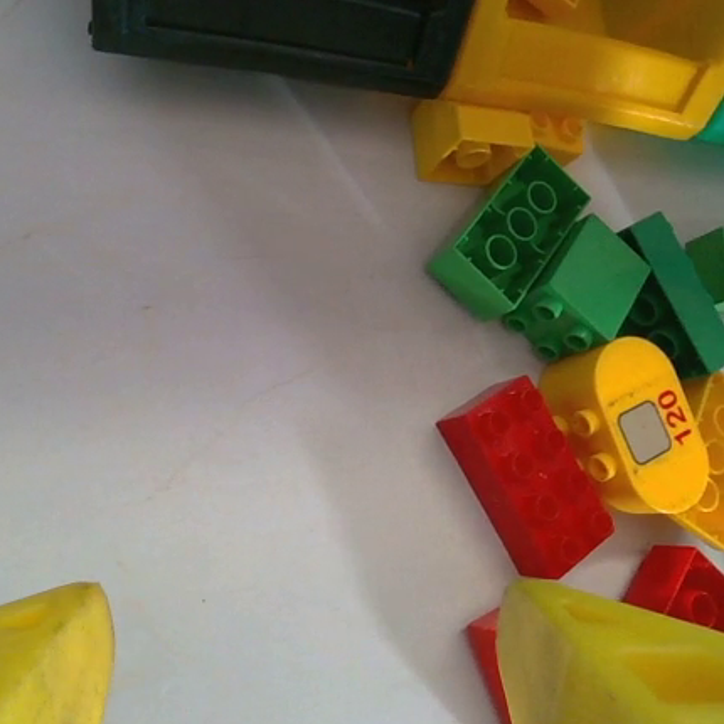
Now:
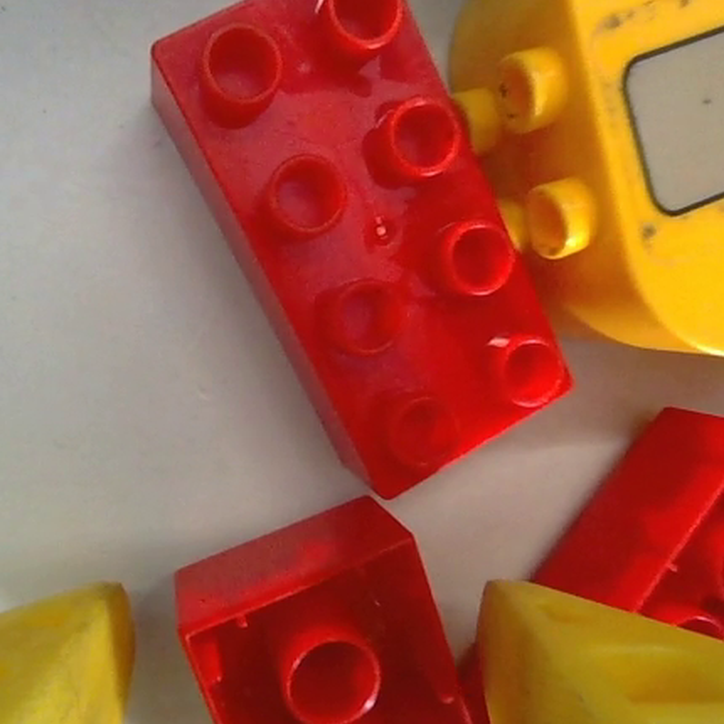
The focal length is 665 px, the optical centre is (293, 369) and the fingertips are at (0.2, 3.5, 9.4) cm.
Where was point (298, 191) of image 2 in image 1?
[516, 463]
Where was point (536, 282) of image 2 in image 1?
[598, 491]
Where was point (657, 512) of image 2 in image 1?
[659, 586]
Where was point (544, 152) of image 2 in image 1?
[593, 443]
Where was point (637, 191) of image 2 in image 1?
[629, 457]
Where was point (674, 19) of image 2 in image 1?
[629, 401]
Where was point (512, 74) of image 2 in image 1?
[580, 418]
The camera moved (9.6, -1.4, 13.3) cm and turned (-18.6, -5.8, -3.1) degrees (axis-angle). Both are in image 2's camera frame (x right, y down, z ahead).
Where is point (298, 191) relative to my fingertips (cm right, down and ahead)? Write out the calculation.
Match in image 1: (516, 463)
Lens distortion: small
With the camera's turn undone = (516, 463) rotated by (18.6, 5.8, 3.1) degrees = (596, 259)
Shift in x = 596 - 298 = 298 px
Pixels from centre = 596 - 293 = 303 px
Depth = (focal length * move right - pixels from centre * move ahead) / shift = (665 * 9.6 - 303 * 13.3) / 298 = (6384 - 4029.9) / 298 = 2354.1 / 298 = 7.9 cm
Right of the camera = (x - centre x) * depth / focal length = (298 - 293) * 7.9 / 665 = 0.1 cm
Down from the camera = (y - centre y) * depth / focal length = (191 - 369) * 7.9 / 665 = -2.1 cm
From the fingertips = (right, down, depth) - fingertips = (0.1, -2.1, 7.9) - (0.2, 3.5, 9.4) = (-0.1, -5.6, -1.5) cm
If I closed now, would that point be between the fingertips? no
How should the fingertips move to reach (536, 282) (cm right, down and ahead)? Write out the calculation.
Match in image 1: (598, 491)
Lens distortion: small
With the camera's turn undone = (598, 491) rotated by (18.6, 5.8, 3.1) degrees = (679, 293)
Shift in x = 679 - 536 = 143 px
Pixels from centre = 679 - 293 = 386 px
Depth = (focal length * move right - pixels from centre * move ahead) / shift = (665 * 9.6 - 386 * 13.3) / 143 = (6384 - 5133.8) / 143 = 1250.2 / 143 = 8.7 cm
Right of the camera = (x - centre x) * depth / focal length = (536 - 293) * 8.7 / 665 = 3.2 cm
Down from the camera = (y - centre y) * depth / focal length = (282 - 369) * 8.7 / 665 = -1.1 cm
From the fingertips = (right, down, depth) - fingertips = (3.2, -1.1, 8.7) - (0.2, 3.5, 9.4) = (3.0, -4.6, -0.7) cm
If I closed now, would that point be between the fingertips? no
